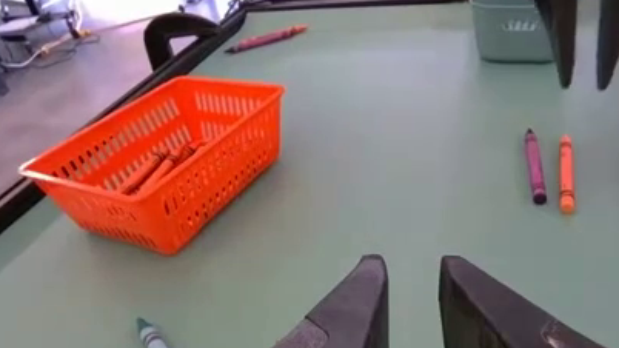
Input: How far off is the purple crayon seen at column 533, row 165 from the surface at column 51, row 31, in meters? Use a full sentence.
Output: The surface at column 51, row 31 and the purple crayon seen at column 533, row 165 are 4.146 m apart.
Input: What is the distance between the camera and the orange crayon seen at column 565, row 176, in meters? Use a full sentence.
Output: The range from the camera to the orange crayon seen at column 565, row 176 is 0.331 m.
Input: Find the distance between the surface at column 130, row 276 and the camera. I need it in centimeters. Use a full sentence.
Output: From where the picture was taken, the surface at column 130, row 276 is about 34.5 cm away.
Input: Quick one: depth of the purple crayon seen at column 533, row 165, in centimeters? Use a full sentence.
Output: Relative to the camera, the purple crayon seen at column 533, row 165 sits at a depth of 35.1 cm.
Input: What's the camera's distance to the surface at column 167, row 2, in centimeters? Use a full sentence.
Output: Relative to the camera, the surface at column 167, row 2 sits at a depth of 376.2 cm.
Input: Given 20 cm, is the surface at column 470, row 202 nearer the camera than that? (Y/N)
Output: N.
